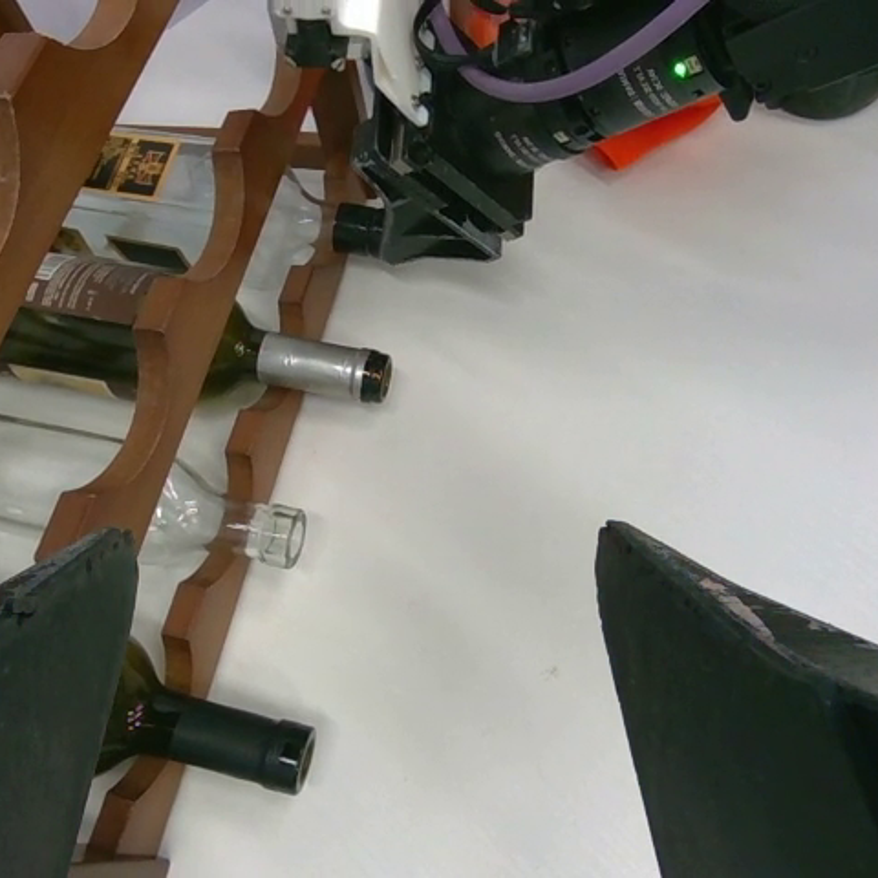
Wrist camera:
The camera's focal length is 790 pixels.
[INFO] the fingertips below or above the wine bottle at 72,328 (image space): below
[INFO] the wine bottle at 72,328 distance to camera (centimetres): 41.5
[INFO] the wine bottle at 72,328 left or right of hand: left
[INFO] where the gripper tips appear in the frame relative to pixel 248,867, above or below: above
